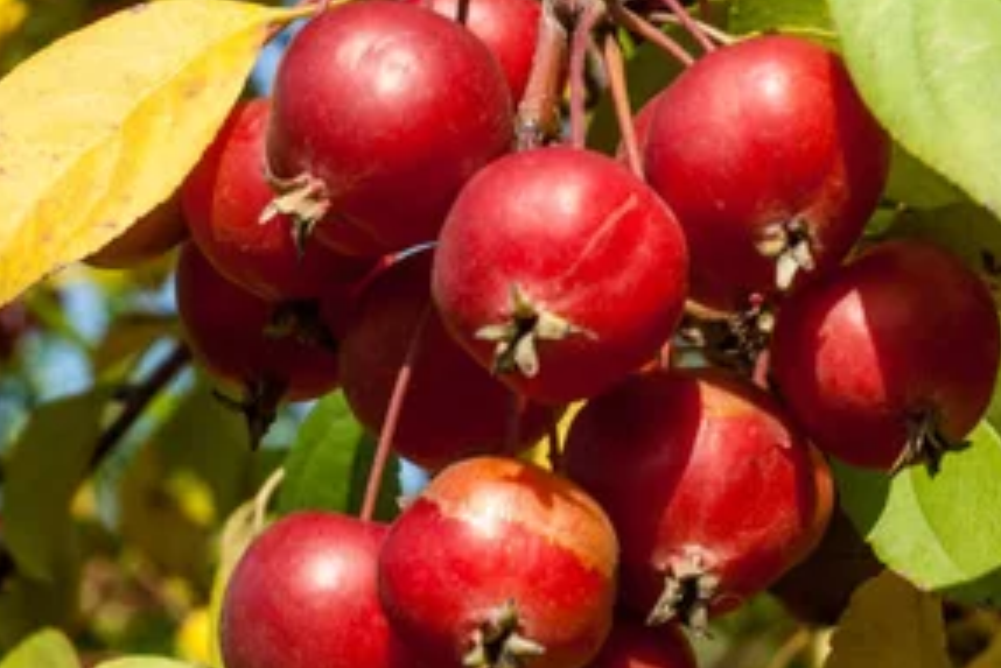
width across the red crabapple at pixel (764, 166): 1.0 inches
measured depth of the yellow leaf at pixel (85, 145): 14.1 inches
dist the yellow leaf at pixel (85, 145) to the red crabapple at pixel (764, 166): 2.9 inches
